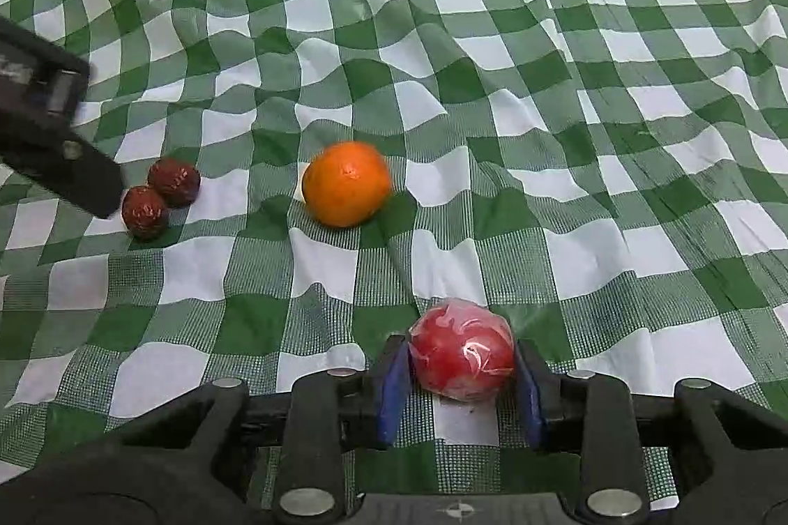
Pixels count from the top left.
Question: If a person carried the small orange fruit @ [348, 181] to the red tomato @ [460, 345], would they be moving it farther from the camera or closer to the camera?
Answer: closer

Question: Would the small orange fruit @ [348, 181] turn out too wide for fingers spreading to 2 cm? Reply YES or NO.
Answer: YES

